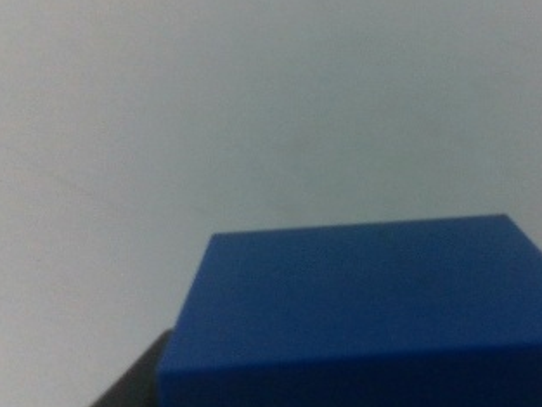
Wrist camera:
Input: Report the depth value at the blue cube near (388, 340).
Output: ~10.5 centimeters
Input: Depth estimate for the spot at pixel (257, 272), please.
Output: ~14.3 centimeters
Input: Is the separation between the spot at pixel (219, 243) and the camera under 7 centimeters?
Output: Nope
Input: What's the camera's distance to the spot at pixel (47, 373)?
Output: ~30.6 centimeters
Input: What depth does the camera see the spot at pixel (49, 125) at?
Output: ~29.3 centimeters
